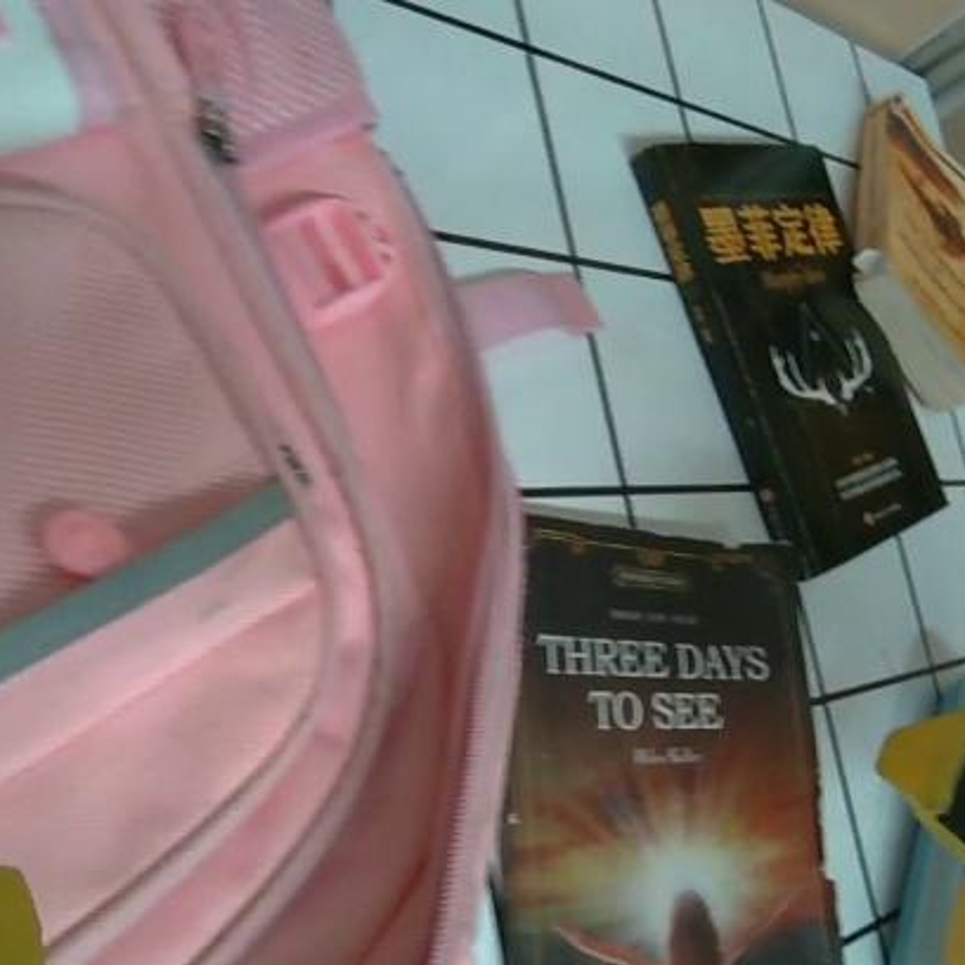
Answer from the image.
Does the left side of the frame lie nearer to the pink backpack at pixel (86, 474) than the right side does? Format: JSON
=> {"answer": "yes"}
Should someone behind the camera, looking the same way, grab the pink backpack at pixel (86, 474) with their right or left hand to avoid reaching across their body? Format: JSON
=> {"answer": "left"}
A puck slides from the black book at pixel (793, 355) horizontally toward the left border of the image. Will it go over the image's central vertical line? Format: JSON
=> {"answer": "yes"}
